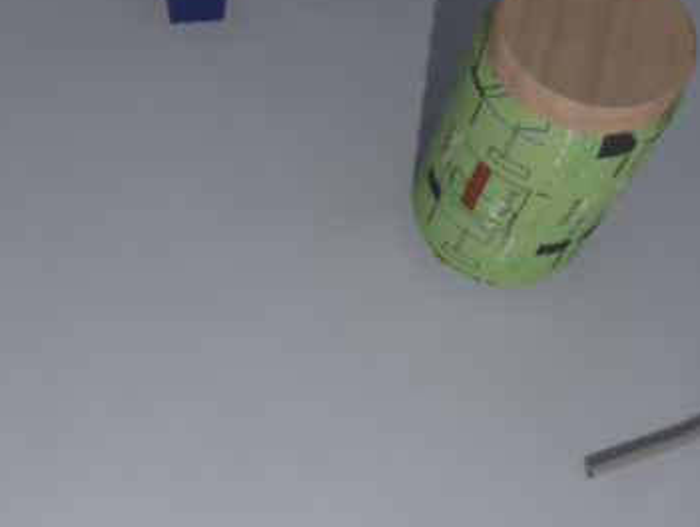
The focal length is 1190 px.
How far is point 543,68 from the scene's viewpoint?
436 mm

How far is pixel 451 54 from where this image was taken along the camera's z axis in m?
0.603

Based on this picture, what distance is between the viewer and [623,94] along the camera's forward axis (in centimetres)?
43.6

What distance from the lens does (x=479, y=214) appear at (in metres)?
0.498

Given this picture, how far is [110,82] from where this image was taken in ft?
1.849

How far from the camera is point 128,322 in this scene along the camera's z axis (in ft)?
1.661

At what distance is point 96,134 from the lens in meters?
0.549
